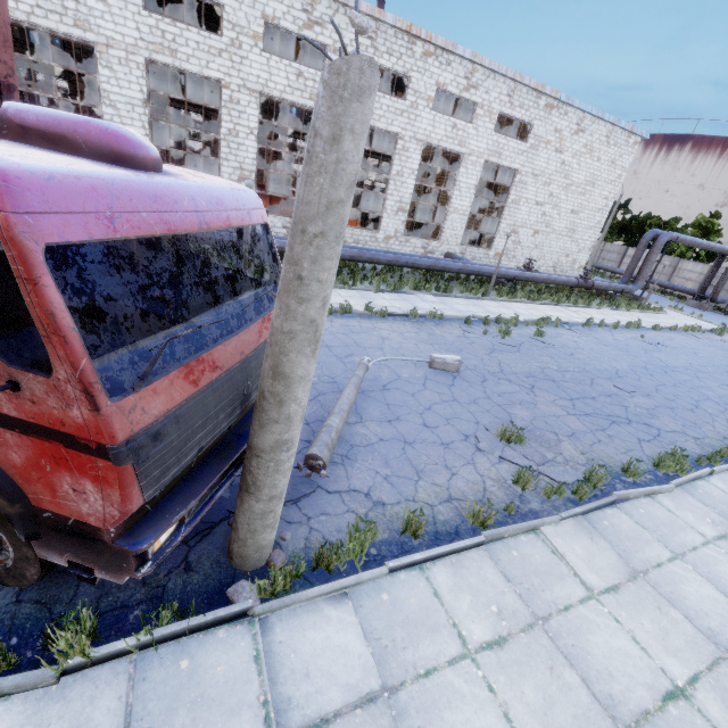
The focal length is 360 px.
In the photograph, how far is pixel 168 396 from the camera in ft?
8.54

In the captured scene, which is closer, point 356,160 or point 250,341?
point 356,160

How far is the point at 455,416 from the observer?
25.6 ft

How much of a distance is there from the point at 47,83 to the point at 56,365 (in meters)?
61.5

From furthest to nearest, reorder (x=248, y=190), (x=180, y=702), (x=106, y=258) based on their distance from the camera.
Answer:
(x=106, y=258) > (x=248, y=190) > (x=180, y=702)

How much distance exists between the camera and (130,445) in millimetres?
2301

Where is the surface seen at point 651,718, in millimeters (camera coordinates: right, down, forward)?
(2754, 3398, 3490)

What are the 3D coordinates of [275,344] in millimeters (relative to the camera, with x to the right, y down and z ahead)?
(-733, -165, 3025)

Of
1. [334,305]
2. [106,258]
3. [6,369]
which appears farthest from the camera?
[334,305]

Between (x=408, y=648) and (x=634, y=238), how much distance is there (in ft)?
187

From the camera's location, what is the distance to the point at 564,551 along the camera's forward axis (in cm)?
504

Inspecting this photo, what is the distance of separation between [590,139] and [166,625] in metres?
32.7

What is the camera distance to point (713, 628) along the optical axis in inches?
176

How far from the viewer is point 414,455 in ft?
20.9

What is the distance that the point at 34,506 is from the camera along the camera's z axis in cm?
263

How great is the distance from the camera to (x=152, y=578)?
12.3ft

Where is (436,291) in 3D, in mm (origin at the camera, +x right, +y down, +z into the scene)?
(3677, -3677, 18531)

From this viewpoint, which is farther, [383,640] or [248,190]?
[248,190]

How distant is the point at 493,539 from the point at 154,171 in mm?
5712

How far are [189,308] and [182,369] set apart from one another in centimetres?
174

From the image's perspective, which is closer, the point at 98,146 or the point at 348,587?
the point at 98,146

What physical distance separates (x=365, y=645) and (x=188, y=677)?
1.58 m

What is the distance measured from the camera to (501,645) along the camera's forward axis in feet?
12.5
